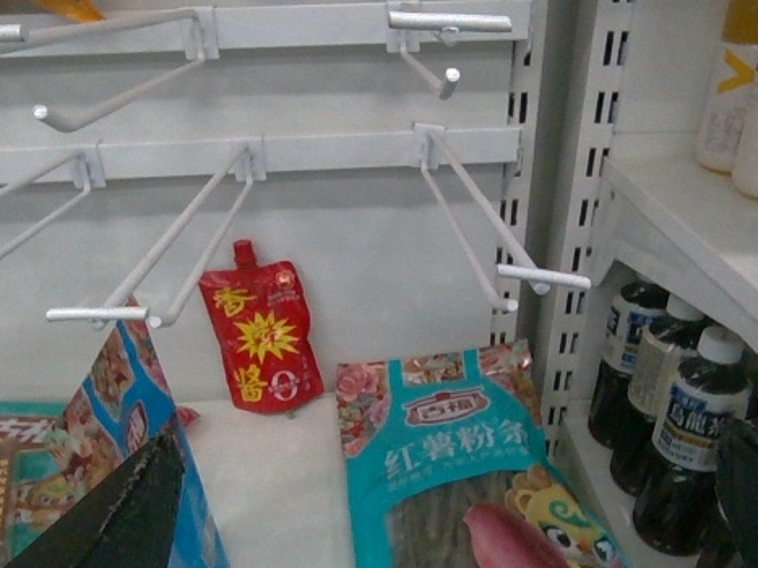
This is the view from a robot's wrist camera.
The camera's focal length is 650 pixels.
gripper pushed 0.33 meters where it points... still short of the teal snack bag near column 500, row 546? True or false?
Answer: False
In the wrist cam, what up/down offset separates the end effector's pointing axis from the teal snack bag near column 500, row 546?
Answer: Estimate: 0.295 meters down.
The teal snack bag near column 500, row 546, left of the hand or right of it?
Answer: I'd say right.
